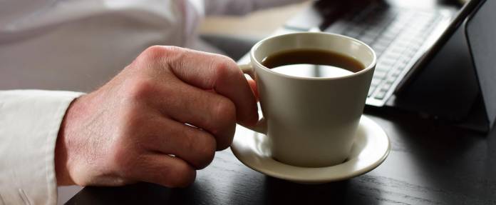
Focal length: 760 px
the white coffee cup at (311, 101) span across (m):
0.107
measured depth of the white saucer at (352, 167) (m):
0.606
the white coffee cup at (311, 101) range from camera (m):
0.581
